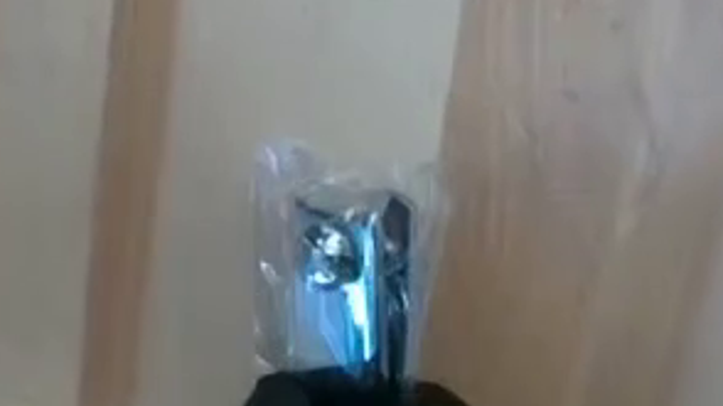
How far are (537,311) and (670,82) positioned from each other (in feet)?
0.095

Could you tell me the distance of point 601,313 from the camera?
0.311 ft

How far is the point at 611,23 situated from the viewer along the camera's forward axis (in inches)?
3.59

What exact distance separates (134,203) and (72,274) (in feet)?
0.036

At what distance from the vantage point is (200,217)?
89 mm

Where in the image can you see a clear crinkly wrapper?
(338, 279)

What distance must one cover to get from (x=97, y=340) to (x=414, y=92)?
0.151ft

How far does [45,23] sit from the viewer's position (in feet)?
0.281

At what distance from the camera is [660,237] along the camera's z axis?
0.094 meters

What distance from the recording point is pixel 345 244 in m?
0.090

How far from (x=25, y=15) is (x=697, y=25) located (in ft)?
0.239

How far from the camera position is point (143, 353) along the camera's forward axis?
0.090 m

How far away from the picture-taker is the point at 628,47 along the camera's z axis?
3.61 inches

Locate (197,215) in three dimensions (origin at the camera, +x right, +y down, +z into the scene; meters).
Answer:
(-0.019, 0.001, 0.089)

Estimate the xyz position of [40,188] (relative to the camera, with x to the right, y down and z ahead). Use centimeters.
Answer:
(-3.6, -0.2, 8.7)
